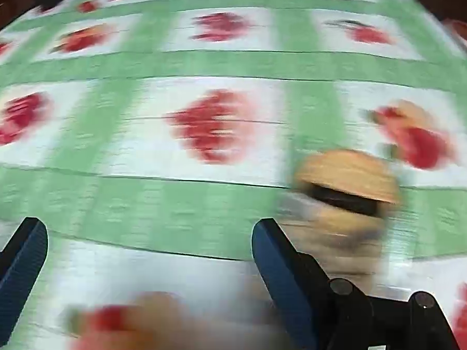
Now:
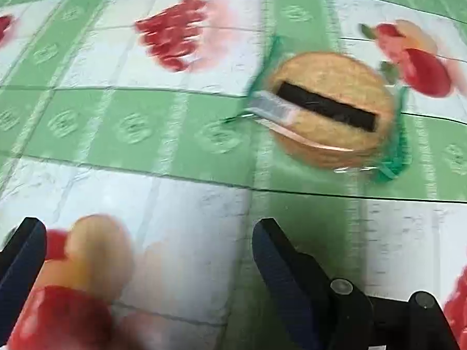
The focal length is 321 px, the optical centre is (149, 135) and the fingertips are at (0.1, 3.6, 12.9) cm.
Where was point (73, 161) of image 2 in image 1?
[128, 246]
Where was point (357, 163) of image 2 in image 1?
[367, 239]
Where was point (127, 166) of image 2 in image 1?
[178, 250]
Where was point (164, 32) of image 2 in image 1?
[197, 126]
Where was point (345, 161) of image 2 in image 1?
[357, 238]
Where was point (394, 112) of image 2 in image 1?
[396, 192]
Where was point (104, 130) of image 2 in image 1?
[154, 218]
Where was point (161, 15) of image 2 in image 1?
[192, 108]
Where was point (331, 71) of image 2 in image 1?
[346, 164]
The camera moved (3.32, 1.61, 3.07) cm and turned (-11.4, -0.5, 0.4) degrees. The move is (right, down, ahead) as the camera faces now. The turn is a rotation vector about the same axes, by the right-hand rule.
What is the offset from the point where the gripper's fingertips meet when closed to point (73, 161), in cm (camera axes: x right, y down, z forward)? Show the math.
In image 1: (128, 246)
Lens distortion: small
With the camera's turn undone = (128, 246) rotated by (11.4, 0.5, -0.4) degrees = (132, 178)
Disparity in x = 132 - 73 = 59 px
Pixels from centre = 132 - 149 = -17 px
Depth = (focal length × move right - pixels from centre × move ahead) / disparity = (321 × 3.32 - (-17) × 3.07) / 59 = (1065.72 - (-52.19)) / 59 = 1117.91 / 59 = 18.9 cm
Right of the camera = (x - centre x) × depth / focal length = (73 - 149) × 18.9 / 321 = -4.5 cm
Down from the camera = (y - centre y) × depth / focal length = (161 - 135) × 18.9 / 321 = 1.5 cm
From the fingertips = (right, down, depth) - fingertips = (-4.5, 1.5, 18.9) - (0.1, 3.6, 12.9) = (-4.6, -2.1, 6.0) cm
Would the fingertips close on that exact spot? no
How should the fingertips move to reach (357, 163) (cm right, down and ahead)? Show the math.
In image 1: (367, 239)
Lens distortion: too large to triangulate
Depth by eye ≈ 13.7 cm
Right of the camera ≈ 10.5 cm
Down from the camera ≈ 1.4 cm
From the fingertips = (right, down, depth) - fingertips = (10.5, 1.4, 13.7) - (0.1, 3.6, 12.9) = (10.4, -2.2, 0.8) cm
Would the fingertips close on that exact spot? no
